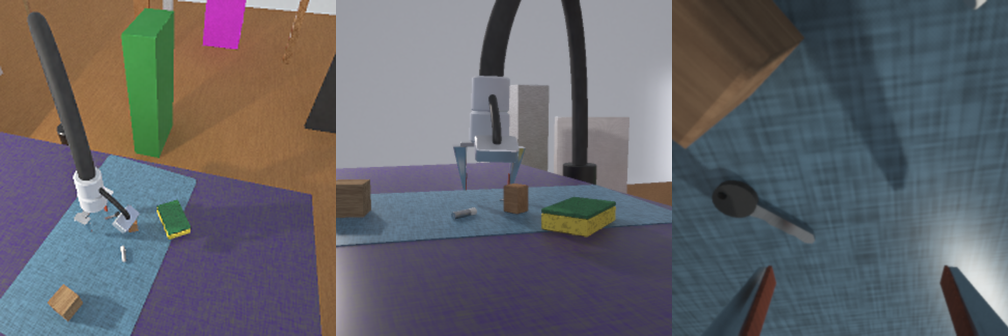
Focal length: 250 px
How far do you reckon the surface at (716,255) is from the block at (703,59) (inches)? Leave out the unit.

4.6

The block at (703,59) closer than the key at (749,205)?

yes

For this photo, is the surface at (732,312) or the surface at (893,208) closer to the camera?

surface at (732,312)

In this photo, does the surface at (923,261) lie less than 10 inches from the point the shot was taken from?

yes

